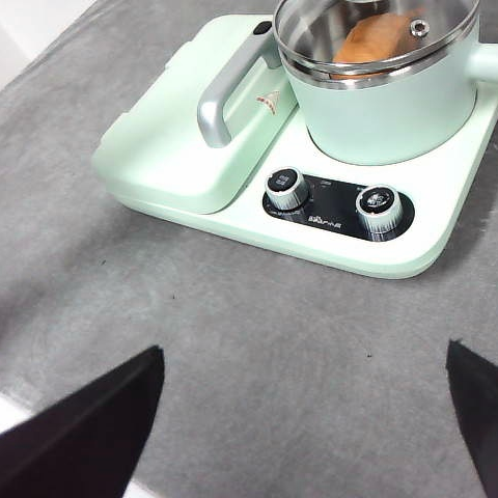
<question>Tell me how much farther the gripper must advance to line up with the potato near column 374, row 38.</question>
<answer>~286 mm</answer>
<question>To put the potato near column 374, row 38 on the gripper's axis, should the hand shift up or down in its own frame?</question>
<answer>Up</answer>
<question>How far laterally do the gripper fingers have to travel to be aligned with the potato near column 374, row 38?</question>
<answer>Right by 52 mm</answer>
